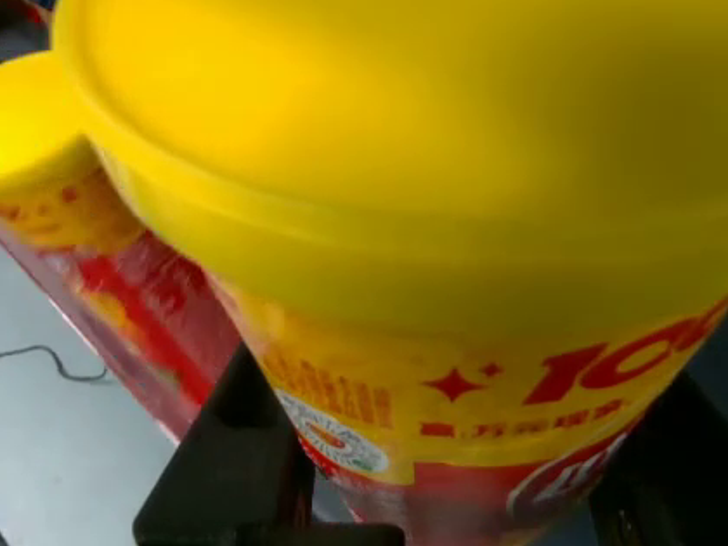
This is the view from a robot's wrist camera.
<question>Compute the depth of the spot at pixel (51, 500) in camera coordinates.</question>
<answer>50.9 inches.</answer>
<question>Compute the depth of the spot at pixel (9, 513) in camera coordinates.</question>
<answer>50.2 inches.</answer>
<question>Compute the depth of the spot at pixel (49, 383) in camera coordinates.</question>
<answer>58.9 inches.</answer>
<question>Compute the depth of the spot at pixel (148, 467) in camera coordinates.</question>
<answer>50.8 inches.</answer>
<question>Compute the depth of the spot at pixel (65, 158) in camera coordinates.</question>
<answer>6.4 inches.</answer>
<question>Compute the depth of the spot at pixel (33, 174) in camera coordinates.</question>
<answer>6.3 inches.</answer>
